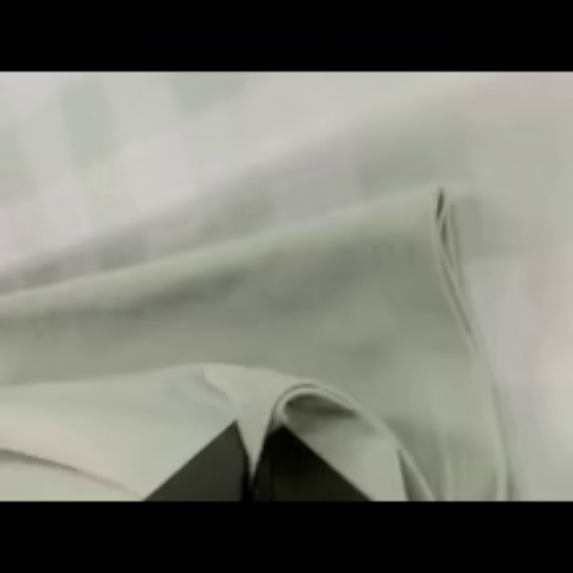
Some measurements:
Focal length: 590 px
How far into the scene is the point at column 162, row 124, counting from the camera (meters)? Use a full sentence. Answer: The point at column 162, row 124 appears at a camera distance of 0.263 metres.
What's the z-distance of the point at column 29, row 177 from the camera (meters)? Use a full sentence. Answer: In this image, the depth of the point at column 29, row 177 is roughly 0.336 metres.
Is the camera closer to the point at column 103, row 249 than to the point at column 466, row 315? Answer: No.
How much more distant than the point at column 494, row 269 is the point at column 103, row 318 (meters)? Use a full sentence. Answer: The additional distance from the camera to the point at column 103, row 318, beyond the point at column 494, row 269, is 0.119 metres.
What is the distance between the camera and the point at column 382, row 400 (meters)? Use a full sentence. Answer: In camera coordinates, the point at column 382, row 400 has a depth of 0.223 metres.
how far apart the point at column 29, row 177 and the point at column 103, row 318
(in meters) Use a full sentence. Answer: The actual distance between the point at column 29, row 177 and the point at column 103, row 318 is close to 0.099 metres.
